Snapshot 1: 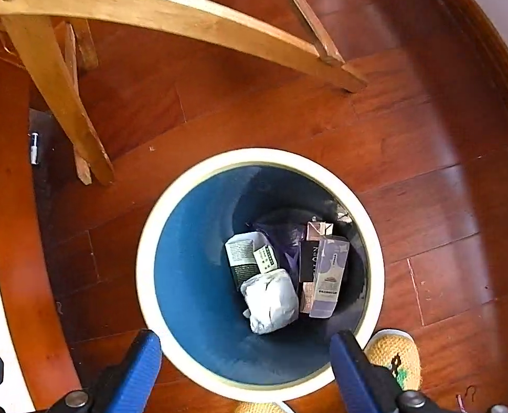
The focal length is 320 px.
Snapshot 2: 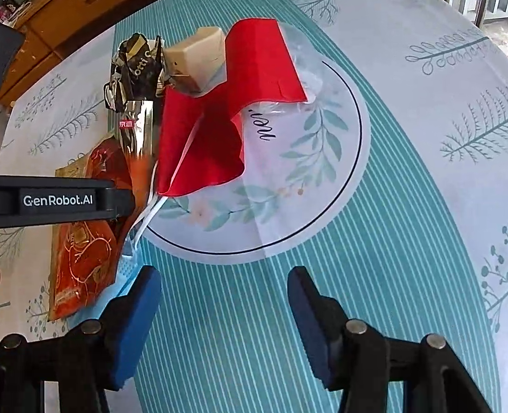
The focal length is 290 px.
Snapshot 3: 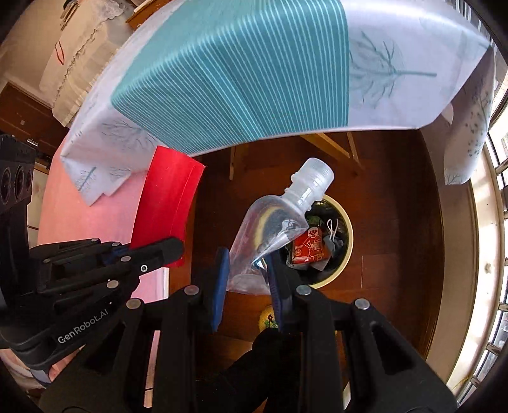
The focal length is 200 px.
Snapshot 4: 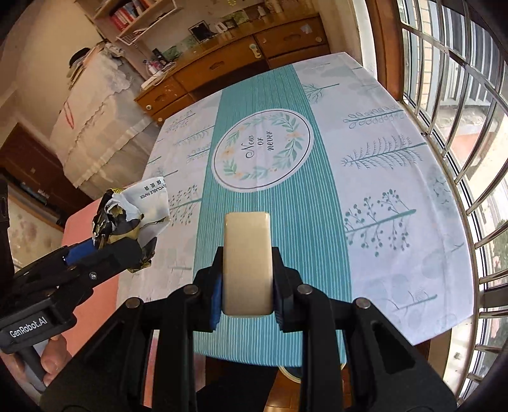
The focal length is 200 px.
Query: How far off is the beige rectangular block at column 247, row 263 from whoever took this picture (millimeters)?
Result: The beige rectangular block at column 247, row 263 sits about 92 mm away.
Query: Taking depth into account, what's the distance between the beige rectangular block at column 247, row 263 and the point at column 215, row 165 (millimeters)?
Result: Estimated: 308 mm.
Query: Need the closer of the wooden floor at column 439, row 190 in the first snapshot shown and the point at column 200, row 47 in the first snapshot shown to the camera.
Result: Looks like the wooden floor at column 439, row 190 in the first snapshot shown.
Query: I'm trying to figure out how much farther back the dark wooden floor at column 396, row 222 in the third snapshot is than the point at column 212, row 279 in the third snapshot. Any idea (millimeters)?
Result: It's 455 mm deeper.
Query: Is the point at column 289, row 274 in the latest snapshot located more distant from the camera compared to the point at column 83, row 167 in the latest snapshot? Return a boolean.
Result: False
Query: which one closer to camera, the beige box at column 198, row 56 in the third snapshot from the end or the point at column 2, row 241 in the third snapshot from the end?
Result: The beige box at column 198, row 56 in the third snapshot from the end is nearer.
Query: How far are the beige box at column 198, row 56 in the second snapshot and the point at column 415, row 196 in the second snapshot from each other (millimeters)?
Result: Around 188 mm, point to point.
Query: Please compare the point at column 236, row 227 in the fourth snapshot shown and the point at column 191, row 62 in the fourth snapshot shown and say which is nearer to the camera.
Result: The point at column 236, row 227 in the fourth snapshot shown is closest.
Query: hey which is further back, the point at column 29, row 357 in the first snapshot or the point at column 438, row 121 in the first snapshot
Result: The farther one is the point at column 438, row 121 in the first snapshot.
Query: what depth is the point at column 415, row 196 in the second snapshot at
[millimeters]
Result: Depth: 158 mm.
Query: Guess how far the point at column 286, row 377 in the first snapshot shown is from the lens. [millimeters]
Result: Around 297 mm.
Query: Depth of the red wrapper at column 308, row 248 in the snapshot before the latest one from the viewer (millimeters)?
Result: About 528 mm from the camera.
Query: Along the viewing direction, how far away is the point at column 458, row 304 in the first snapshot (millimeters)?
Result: It's about 461 mm away.
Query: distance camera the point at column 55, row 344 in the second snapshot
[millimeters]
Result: Roughly 61 mm.
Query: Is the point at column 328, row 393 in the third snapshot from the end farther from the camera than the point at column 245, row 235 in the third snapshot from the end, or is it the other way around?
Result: The point at column 245, row 235 in the third snapshot from the end, by depth.
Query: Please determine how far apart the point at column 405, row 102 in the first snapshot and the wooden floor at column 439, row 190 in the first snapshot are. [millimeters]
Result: About 166 mm apart.
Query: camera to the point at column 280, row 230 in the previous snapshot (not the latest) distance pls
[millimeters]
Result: Around 122 mm.
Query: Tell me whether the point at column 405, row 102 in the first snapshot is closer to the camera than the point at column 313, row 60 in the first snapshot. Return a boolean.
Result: False
